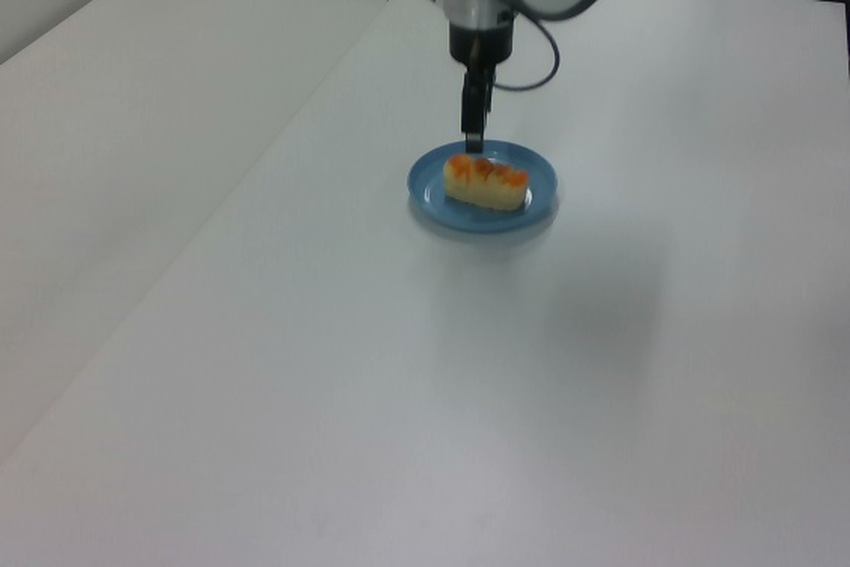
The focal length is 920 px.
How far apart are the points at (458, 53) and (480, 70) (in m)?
0.031
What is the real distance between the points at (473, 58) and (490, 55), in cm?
1.9
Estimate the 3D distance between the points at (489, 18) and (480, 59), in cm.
5.6
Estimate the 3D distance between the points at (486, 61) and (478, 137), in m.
0.097
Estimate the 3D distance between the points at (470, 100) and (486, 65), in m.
0.045
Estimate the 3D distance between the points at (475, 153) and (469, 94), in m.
0.098
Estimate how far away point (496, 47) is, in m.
1.054
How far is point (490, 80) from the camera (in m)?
1.097
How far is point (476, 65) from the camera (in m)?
1.067
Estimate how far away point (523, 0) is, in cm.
90.4
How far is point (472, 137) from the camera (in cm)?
111.3
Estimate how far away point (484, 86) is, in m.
1.080
